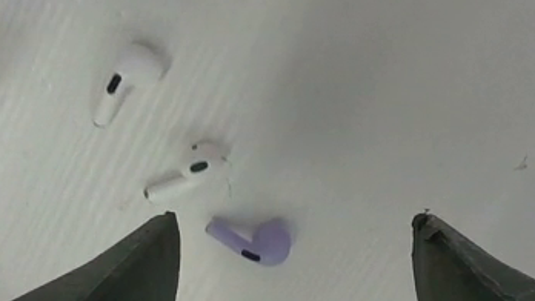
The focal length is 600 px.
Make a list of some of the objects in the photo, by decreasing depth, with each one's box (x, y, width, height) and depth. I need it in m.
purple earbud: [206, 218, 86, 48], 0.229 m
white earbud: [145, 141, 84, 63], 0.215 m
white earbud: [94, 43, 72, 84], 0.202 m

